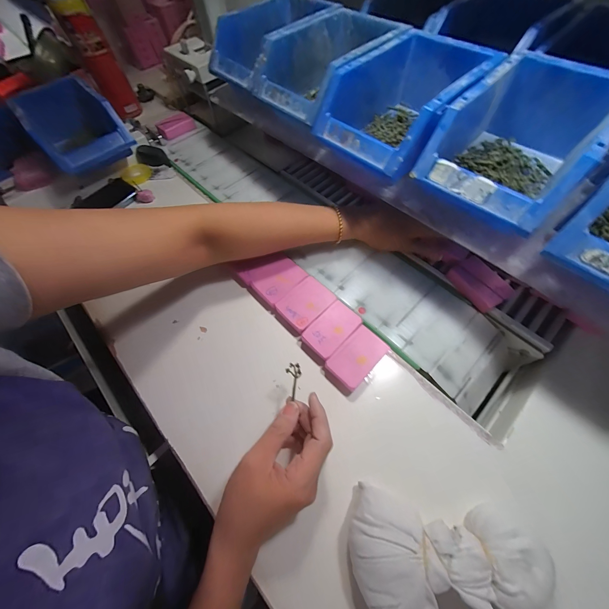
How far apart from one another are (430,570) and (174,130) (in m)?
0.761

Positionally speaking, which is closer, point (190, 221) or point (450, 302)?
point (190, 221)

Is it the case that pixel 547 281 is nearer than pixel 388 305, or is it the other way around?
pixel 547 281

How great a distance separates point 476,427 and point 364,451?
12.6cm

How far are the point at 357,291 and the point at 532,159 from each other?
237 mm

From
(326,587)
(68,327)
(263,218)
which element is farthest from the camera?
(68,327)

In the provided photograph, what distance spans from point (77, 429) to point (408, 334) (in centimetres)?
34.7

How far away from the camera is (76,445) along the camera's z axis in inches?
8.49

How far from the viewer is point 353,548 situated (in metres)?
0.216

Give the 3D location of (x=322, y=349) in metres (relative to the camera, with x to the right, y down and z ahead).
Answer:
(0.021, 0.055, 0.311)

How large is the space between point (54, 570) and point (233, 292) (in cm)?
29.1

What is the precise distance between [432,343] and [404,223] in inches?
6.35

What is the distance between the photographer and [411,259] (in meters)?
0.383

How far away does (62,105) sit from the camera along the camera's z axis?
46.3 cm

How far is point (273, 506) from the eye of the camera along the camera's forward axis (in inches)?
8.04

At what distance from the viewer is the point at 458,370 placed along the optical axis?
30.7cm

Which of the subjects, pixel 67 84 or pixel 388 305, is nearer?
pixel 388 305

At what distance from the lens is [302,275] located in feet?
1.185

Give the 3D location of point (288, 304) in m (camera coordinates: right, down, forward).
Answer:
(-0.021, 0.000, 0.342)

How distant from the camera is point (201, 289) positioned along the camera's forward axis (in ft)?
1.242

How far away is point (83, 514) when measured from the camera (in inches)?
7.99

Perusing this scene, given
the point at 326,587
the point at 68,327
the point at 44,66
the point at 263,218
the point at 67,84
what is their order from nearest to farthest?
the point at 326,587
the point at 263,218
the point at 68,327
the point at 67,84
the point at 44,66

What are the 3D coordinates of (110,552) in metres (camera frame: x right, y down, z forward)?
(-0.154, 0.197, 0.205)
